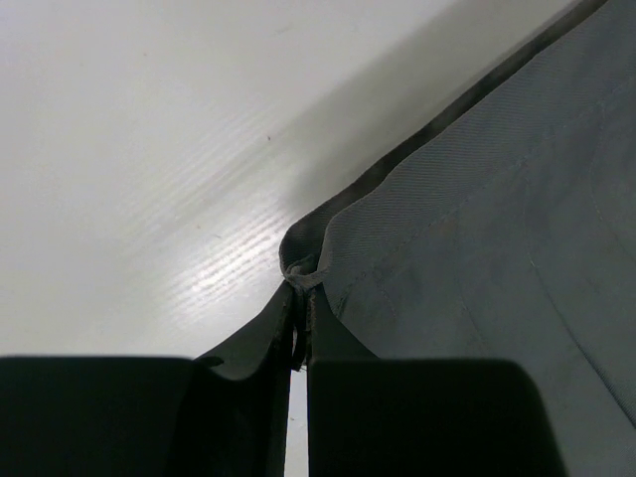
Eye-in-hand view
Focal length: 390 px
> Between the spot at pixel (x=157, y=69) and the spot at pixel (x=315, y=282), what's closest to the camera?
The spot at pixel (x=315, y=282), it seems.
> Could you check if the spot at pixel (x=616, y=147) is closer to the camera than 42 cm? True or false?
true
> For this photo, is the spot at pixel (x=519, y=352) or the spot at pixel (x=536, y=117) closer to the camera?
That's the spot at pixel (x=536, y=117).
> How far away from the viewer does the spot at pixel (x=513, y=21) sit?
Somewhere near 20.6 cm.
